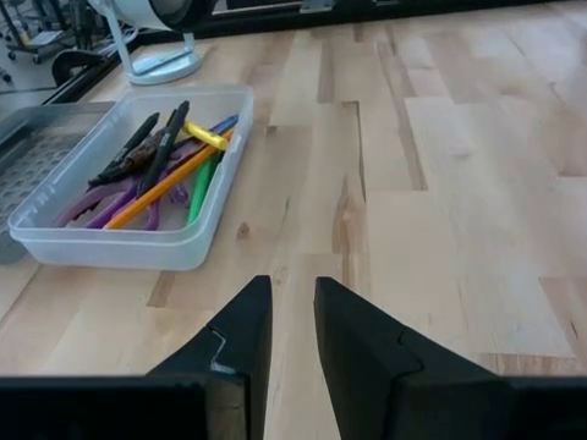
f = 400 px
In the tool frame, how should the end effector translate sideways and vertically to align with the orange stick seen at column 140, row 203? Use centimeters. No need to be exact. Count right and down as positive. -10, 3
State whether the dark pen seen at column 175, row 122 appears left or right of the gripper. left
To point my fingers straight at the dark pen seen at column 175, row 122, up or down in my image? up
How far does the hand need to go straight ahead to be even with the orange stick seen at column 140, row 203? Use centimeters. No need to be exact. 18
